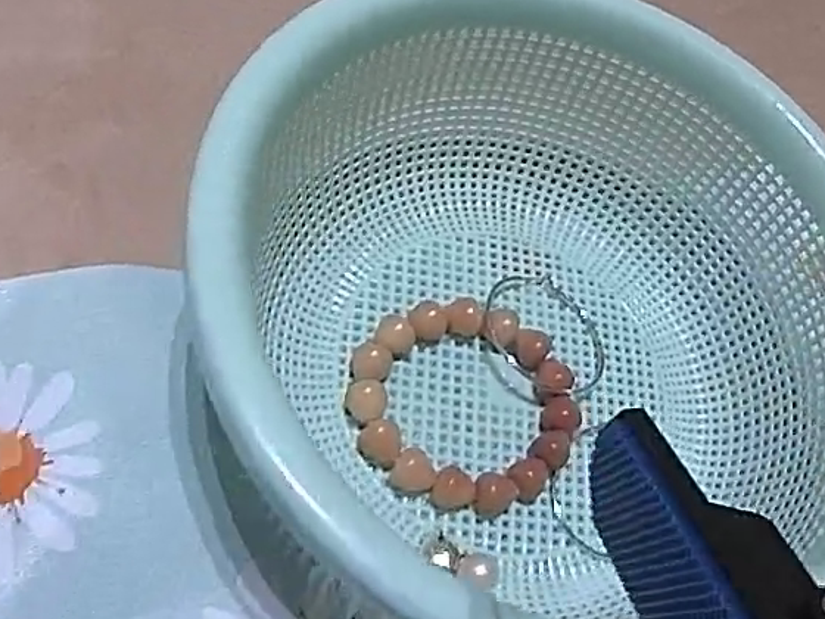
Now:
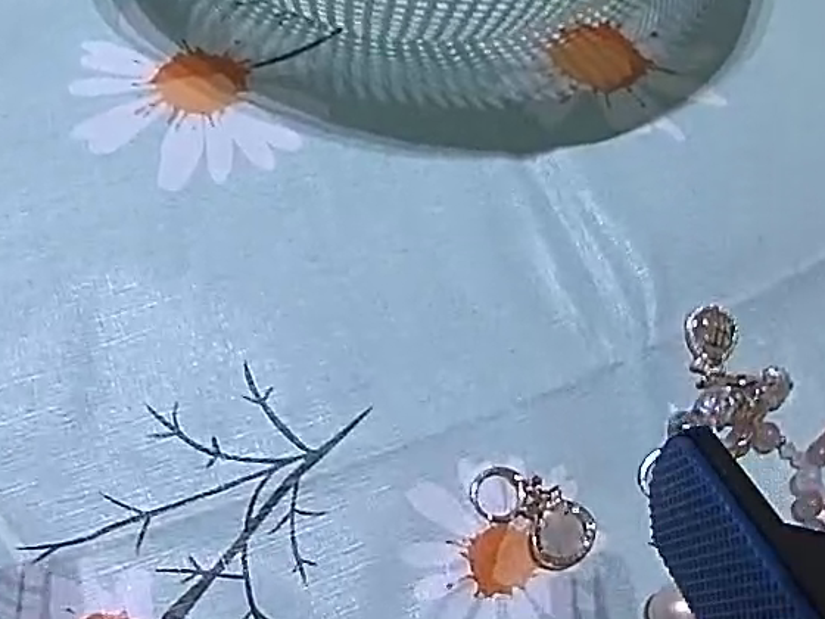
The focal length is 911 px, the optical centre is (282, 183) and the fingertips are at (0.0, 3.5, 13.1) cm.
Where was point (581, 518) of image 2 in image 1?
out of view
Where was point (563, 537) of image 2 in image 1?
out of view
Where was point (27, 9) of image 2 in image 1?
[146, 568]
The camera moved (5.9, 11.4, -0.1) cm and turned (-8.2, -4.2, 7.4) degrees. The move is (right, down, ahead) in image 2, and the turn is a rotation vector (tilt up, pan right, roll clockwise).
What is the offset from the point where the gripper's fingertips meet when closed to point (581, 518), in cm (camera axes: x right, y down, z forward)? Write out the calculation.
Same point in image 1: out of view, so can't triangulate
Depth by eye: about 16.7 cm
Right of the camera: about 6.0 cm
Down from the camera: about 6.7 cm
Offset = (right, down, depth) - fingertips = (6.0, 6.7, 16.7) - (0.0, 3.5, 13.1) = (6.0, 3.2, 3.6) cm
If I closed now, would that point be between the fingertips? no
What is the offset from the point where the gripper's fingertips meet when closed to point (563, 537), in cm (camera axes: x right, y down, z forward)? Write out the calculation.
Same point in image 1: out of view, so can't triangulate
Depth by eye: about 16.5 cm
Right of the camera: about 5.6 cm
Down from the camera: about 7.0 cm
Offset = (right, down, depth) - fingertips = (5.6, 7.0, 16.5) - (0.0, 3.5, 13.1) = (5.6, 3.5, 3.4) cm
If I closed now, would that point be between the fingertips? no
